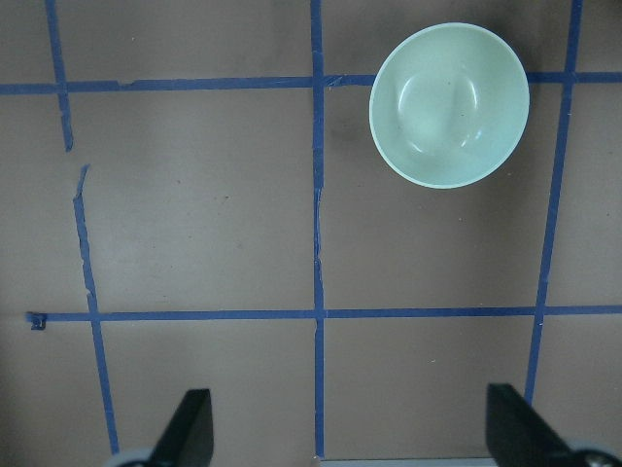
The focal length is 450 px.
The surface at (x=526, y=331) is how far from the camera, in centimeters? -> Approximately 49.8 centimeters.
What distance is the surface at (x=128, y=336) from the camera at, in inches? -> Approximately 19.8 inches.
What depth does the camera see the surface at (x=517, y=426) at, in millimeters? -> Approximately 122 millimeters.
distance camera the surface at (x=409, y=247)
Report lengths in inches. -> Approximately 18.7 inches.
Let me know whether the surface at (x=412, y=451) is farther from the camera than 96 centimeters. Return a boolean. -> False
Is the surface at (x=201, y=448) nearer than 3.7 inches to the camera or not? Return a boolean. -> False
